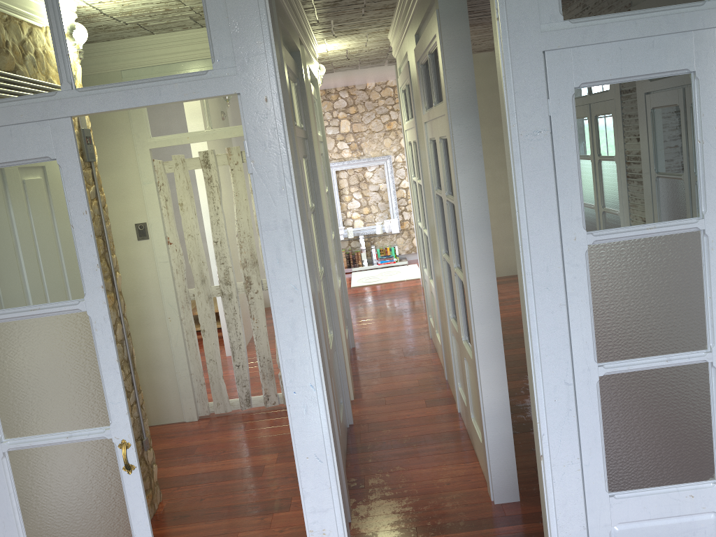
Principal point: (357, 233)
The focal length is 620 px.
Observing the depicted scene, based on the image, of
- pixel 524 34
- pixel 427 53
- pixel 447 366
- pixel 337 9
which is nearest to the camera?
pixel 524 34

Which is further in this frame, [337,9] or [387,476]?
[337,9]

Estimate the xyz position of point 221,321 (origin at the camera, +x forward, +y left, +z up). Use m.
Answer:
(6.51, 1.44, -0.92)

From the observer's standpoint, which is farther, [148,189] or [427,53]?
[148,189]

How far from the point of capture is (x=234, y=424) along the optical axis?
189 inches

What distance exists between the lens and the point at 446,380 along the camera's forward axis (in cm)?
511

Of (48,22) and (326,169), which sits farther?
(326,169)

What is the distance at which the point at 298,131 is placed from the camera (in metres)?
3.64

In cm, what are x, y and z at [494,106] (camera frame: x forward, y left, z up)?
(814, -180, 167)

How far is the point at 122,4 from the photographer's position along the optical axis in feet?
6.06

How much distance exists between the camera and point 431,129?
394cm

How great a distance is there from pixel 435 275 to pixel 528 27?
3202mm

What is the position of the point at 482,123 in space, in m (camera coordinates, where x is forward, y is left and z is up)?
(8.16, -1.65, 1.46)

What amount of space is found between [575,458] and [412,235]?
27.7ft

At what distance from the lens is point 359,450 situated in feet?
13.5

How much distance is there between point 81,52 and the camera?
1.87 meters

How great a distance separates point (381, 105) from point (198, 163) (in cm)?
583

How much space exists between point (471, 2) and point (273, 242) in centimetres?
370

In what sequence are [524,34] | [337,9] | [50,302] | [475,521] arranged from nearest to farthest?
[524,34] → [50,302] → [475,521] → [337,9]

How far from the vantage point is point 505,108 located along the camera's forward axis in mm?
1899

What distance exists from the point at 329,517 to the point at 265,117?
1.31m

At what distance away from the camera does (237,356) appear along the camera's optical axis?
4949 millimetres

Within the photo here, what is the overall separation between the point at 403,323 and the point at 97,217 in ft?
13.4
